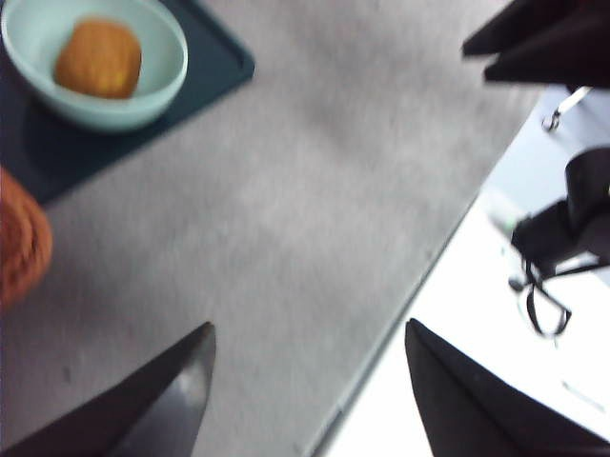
The depth gap between the golden fruit near (99, 59) and the farther tray near (206, 61) is 4.0 inches.
Point (498, 312) has a depth from the camera of 17.3 inches.
The image puts point (97, 383) at a depth of 10.7 inches.
Of the two, point (320, 232) and point (77, 49), the farther is point (320, 232).
In terms of distance to the camera, between point (378, 42) and point (524, 383) the larger belongs to point (378, 42).
In camera coordinates, point (135, 391) has a depth of 3.3 inches.
